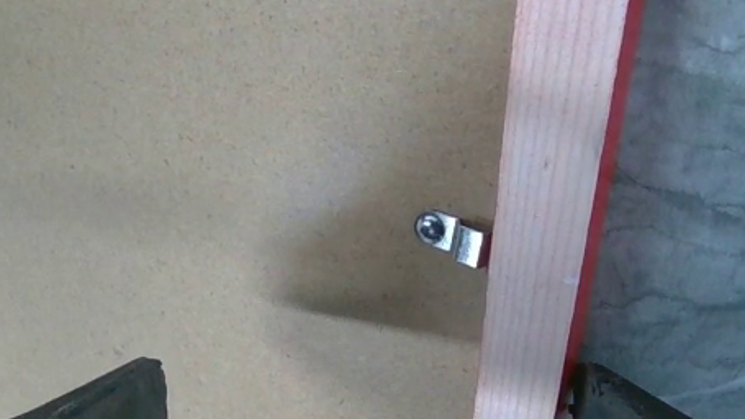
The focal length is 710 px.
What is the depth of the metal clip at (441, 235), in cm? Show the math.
Actual span ≈ 1.6 cm
Opposite edges: (415, 228), (488, 248)
Apparent span = √((488 − 415)² + (248 − 228)²) = 76 px
Distance from the camera = focal length × actual span / apparent span = 710 × 1.6 / 76 = 14.9 cm
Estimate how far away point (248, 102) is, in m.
0.151
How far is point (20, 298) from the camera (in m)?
0.215
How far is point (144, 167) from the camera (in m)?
0.171
